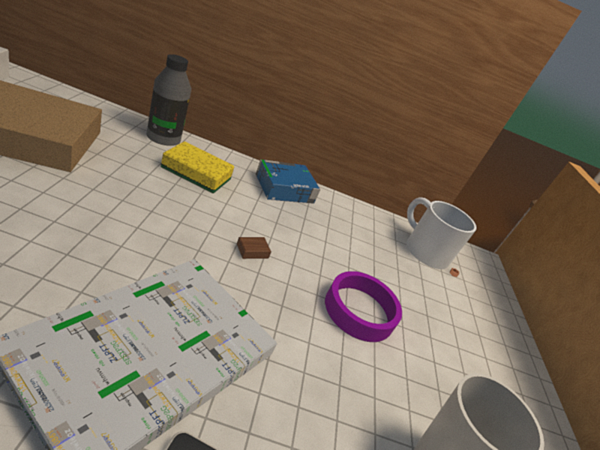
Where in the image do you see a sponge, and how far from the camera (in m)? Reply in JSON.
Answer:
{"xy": [197, 166], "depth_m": 0.600}

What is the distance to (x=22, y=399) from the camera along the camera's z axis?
306 millimetres

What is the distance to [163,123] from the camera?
2.107 ft

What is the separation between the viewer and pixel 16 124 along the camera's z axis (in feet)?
1.659

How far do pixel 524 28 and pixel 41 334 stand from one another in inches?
39.13

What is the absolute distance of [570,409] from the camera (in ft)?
1.624

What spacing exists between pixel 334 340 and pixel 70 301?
268 millimetres

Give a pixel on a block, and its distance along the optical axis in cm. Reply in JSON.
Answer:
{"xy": [253, 247], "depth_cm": 51.9}

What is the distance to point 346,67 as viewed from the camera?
0.962m

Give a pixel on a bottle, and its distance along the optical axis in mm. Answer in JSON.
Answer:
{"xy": [169, 103], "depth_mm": 624}

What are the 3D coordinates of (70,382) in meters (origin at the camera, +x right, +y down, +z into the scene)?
(-0.173, 0.119, 0.314)

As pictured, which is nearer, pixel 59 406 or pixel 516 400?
pixel 59 406

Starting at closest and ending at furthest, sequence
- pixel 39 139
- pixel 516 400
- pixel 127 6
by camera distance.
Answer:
pixel 516 400 < pixel 39 139 < pixel 127 6

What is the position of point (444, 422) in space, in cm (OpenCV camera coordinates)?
(11.9, 16.2, 34.3)

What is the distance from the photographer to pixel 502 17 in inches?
34.06

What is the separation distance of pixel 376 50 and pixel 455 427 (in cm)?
81.9

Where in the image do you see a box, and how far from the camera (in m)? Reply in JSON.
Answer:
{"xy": [286, 181], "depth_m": 0.646}

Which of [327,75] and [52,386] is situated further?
[327,75]

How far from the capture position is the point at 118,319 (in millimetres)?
370

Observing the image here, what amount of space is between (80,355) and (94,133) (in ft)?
1.230

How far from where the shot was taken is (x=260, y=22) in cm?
93.7
